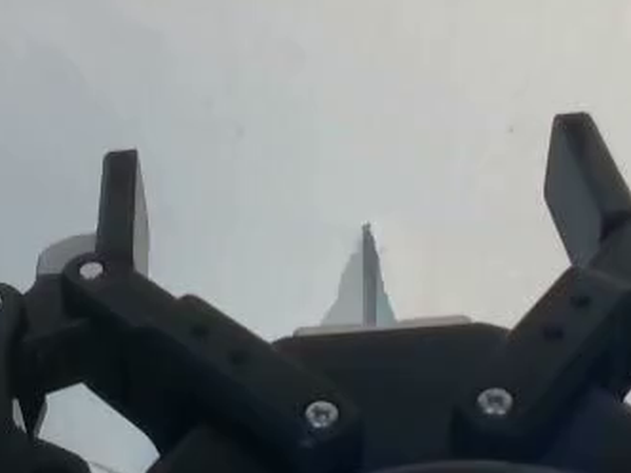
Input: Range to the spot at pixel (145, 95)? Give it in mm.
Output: It's 629 mm away.
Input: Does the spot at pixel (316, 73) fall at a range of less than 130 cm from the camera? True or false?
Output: true
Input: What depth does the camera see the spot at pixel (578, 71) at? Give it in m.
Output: The depth is 0.634 m.
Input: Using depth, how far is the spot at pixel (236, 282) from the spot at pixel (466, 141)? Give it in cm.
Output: I get 17.2 cm.
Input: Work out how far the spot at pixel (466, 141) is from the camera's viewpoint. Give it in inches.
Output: The camera is 26.1 in from the spot at pixel (466, 141).
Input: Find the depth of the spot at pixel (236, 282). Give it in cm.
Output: I'd say 73.4 cm.
